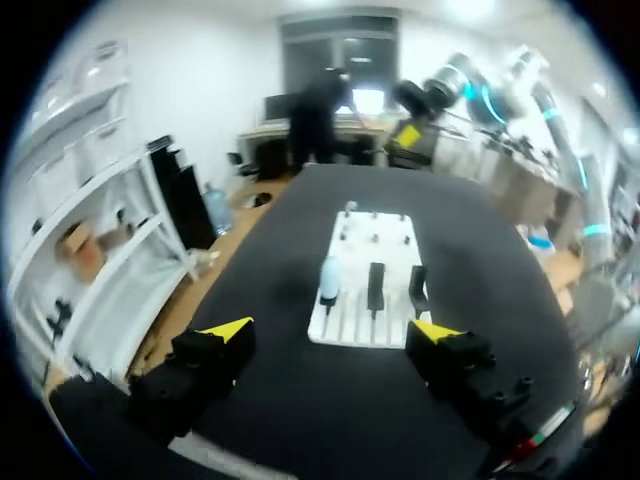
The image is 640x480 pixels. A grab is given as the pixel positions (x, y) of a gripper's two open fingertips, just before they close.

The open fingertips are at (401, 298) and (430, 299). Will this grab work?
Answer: Yes

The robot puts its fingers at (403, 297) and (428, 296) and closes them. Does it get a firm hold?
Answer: Yes

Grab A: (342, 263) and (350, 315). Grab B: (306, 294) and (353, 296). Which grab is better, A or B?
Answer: B

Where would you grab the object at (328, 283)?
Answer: [[313, 287], [347, 288]]

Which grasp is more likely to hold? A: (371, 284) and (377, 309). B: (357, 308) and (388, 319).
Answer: B

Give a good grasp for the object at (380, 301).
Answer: [[359, 295], [390, 298]]

